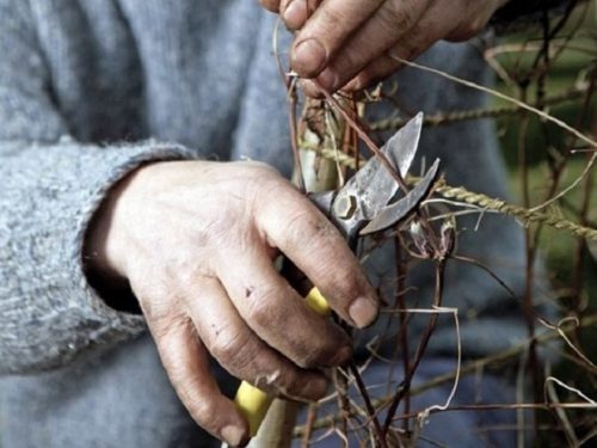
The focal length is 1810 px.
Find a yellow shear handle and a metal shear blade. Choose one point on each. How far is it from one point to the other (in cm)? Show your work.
Yellow shear handle: pixel (257, 396), depth ≈ 104.1 cm
Metal shear blade: pixel (371, 183), depth ≈ 95.0 cm
Offset in the image plane ≈ 13.5 cm
Depth offset = 104.1 - 95.0 = 9.1 cm
Straight-line distance = sqrt(offset in the image plane^2 + depth offset^2) = sqrt(13.5^2 + 9.1^2) = 16.3 cm
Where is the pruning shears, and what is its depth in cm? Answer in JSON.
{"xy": [356, 222], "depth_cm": 97.1}
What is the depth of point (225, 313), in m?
1.017
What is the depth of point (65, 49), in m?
1.366
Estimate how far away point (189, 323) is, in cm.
105.0
